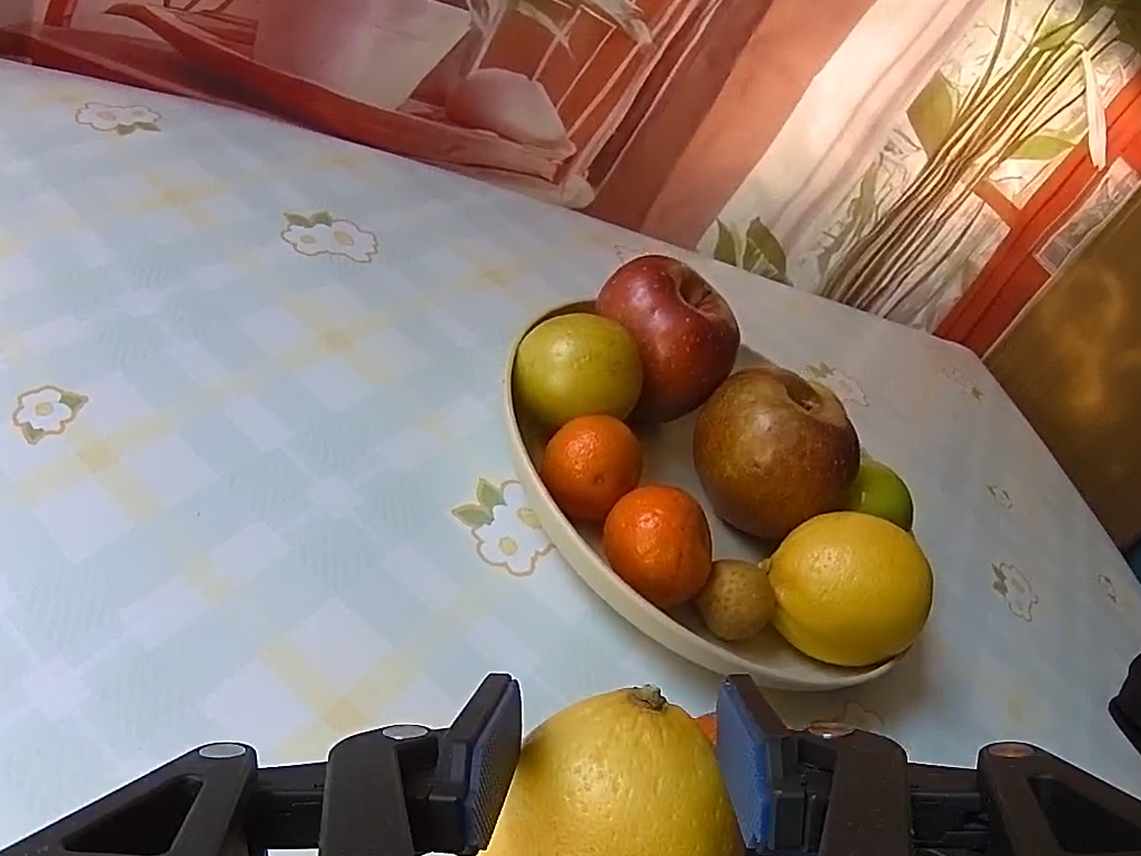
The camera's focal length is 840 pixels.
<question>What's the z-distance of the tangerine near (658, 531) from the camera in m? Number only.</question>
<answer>0.262</answer>
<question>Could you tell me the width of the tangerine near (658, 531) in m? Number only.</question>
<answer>0.038</answer>
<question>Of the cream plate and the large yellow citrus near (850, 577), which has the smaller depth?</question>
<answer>large yellow citrus</answer>
